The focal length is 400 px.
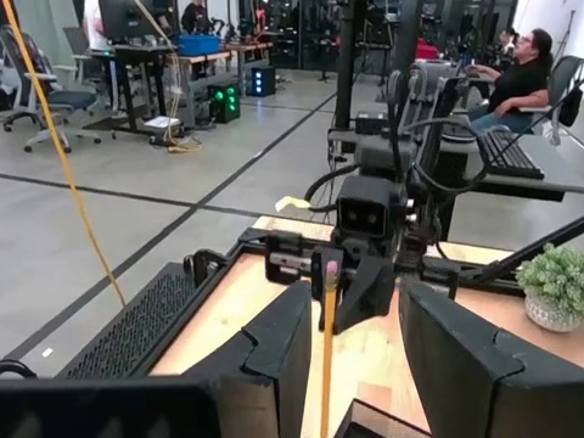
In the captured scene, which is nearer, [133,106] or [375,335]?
[375,335]

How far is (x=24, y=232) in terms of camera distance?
2612 mm

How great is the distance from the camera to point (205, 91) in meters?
4.848

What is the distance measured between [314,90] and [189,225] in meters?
4.155

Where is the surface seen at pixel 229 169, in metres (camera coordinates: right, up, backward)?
(-0.560, 0.445, -3.622)

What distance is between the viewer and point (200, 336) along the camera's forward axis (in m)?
0.650

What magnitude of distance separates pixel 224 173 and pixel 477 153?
8.702ft

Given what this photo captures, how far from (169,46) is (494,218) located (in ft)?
11.246

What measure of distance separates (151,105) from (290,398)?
4776 mm

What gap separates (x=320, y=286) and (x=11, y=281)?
7.765 ft

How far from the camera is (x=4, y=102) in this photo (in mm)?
4377

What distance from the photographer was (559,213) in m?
2.816

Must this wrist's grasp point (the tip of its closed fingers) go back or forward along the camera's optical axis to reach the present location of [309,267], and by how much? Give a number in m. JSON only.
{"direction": "forward", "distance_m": 0.274}

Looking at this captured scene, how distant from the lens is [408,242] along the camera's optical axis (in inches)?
30.74

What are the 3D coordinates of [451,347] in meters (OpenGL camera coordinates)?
(0.030, -0.024, -0.071)

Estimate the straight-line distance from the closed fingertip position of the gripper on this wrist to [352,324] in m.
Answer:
0.226

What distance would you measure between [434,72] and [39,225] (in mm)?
2844

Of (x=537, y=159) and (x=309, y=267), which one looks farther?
(x=537, y=159)

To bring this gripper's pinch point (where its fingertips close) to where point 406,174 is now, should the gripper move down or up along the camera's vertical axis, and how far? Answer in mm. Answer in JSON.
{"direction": "up", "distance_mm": 65}

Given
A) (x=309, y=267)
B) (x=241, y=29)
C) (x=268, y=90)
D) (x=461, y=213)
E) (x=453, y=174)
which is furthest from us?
(x=268, y=90)

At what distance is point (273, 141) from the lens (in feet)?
14.411

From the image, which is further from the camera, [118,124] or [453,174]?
[118,124]

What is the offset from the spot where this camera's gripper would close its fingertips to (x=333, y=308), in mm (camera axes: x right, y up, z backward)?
(16, -50, -199)

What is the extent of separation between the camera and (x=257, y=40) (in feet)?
17.935

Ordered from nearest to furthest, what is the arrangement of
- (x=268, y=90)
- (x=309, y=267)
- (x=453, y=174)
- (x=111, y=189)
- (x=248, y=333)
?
(x=248, y=333) < (x=309, y=267) < (x=453, y=174) < (x=111, y=189) < (x=268, y=90)

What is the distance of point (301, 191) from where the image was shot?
3236 mm

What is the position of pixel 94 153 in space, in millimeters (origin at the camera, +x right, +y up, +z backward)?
(-1921, 633, -3964)
